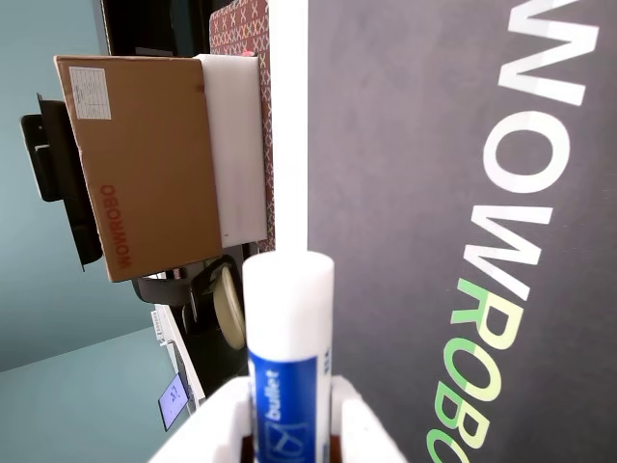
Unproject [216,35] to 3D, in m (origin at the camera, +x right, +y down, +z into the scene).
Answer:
(-0.234, -0.521, 0.870)

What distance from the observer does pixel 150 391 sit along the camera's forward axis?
2589mm

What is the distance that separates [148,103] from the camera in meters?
0.61

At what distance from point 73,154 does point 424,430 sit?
2.229 feet

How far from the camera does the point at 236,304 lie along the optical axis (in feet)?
6.48

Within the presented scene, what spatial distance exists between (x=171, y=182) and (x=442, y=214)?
60.3cm

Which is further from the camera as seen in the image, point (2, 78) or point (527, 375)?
point (2, 78)

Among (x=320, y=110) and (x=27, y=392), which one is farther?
(x=27, y=392)

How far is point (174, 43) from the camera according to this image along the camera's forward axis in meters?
2.50

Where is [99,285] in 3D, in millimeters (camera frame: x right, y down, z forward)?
(-1753, 410, 2845)

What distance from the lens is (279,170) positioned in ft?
1.31

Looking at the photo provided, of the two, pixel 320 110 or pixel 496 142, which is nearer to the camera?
pixel 496 142

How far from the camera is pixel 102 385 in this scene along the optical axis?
2.62 metres

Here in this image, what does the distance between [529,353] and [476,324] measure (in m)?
0.03

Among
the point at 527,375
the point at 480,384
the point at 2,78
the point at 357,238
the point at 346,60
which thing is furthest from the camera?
the point at 2,78

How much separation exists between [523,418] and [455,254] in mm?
99

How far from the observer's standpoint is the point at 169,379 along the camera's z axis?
2.70 metres

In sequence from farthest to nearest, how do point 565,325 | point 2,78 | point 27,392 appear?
1. point 27,392
2. point 2,78
3. point 565,325

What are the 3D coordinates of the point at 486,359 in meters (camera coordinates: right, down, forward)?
(0.109, 0.075, 0.204)

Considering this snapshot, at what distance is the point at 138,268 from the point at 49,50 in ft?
7.67

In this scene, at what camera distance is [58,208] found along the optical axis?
2.49m

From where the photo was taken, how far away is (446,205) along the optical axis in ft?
0.68

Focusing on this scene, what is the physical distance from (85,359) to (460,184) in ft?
11.38
